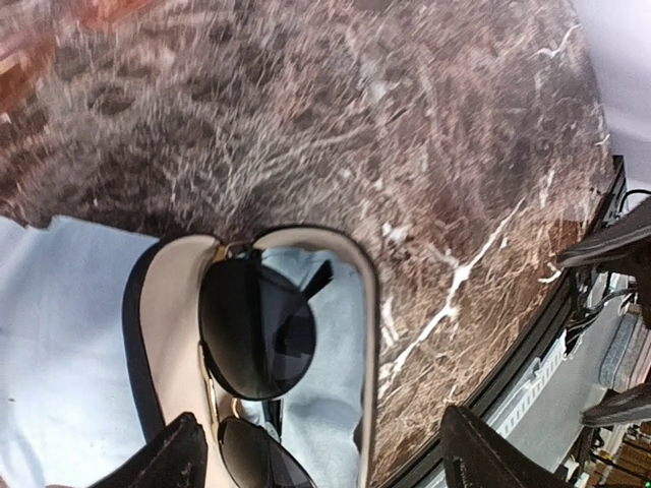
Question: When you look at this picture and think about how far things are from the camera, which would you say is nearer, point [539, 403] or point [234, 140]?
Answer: It's point [234, 140].

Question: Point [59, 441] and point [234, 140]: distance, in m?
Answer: Straight line: 0.166 m.

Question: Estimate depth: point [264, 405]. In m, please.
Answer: 0.146 m.

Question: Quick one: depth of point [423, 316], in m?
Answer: Looks like 0.213 m.

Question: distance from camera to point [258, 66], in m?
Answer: The camera is 0.143 m from point [258, 66].

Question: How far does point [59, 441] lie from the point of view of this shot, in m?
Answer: 0.117 m or so.

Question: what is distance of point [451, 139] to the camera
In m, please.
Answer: Somewhere near 0.205 m.

